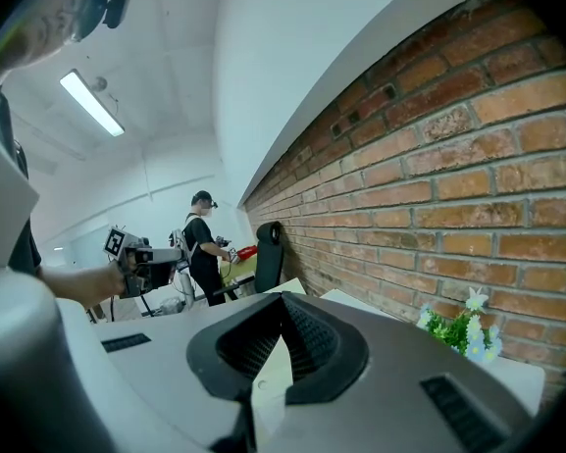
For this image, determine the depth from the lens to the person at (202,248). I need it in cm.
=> 136.4 centimetres
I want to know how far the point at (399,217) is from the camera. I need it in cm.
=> 32.1 centimetres
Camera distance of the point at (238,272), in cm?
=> 160.4 centimetres
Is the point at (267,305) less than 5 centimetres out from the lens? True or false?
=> false
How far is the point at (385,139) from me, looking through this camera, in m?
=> 0.286 metres
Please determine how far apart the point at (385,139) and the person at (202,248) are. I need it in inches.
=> 61.4 inches
